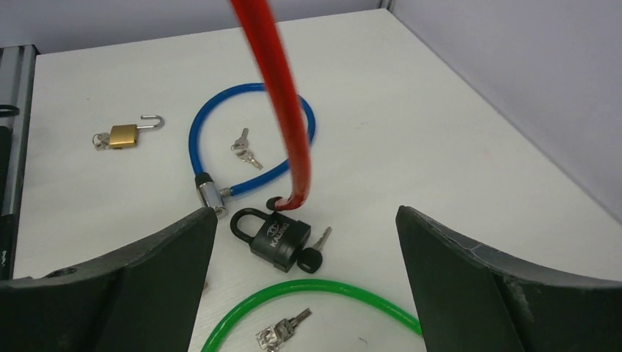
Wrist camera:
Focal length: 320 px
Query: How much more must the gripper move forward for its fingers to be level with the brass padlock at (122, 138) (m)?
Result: 0.228 metres along the approach axis.
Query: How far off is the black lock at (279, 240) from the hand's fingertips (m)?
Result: Approximately 0.198 metres.
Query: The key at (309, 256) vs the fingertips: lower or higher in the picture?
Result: The key at (309, 256) is lower in the picture.
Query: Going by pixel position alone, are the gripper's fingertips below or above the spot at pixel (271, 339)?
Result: In the picture, the gripper's fingertips are above the spot at pixel (271, 339).
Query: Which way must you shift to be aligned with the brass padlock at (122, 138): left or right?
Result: I'd say left.
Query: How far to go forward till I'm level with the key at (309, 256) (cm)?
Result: 7.2 centimetres along the approach axis.
